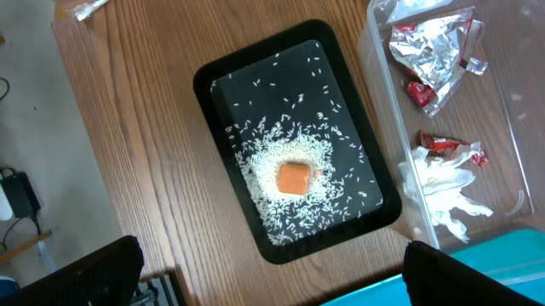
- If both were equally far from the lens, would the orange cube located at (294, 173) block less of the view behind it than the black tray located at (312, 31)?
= yes
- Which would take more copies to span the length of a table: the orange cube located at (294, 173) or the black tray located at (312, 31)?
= the orange cube
